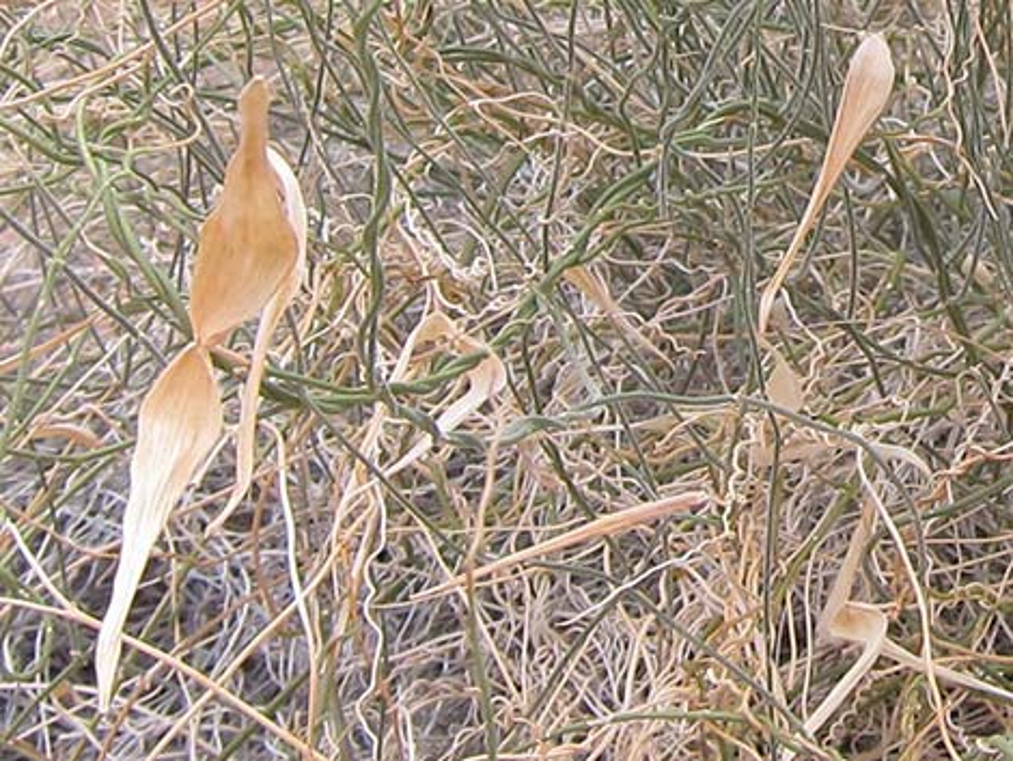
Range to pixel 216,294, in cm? 35.1 centimetres
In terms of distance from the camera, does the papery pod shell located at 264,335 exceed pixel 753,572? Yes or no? no
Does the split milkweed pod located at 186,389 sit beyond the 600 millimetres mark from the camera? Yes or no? no
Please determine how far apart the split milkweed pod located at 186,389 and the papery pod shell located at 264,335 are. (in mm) 13 millimetres
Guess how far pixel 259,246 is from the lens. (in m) 0.351 metres
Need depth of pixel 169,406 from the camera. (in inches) 14.1 inches
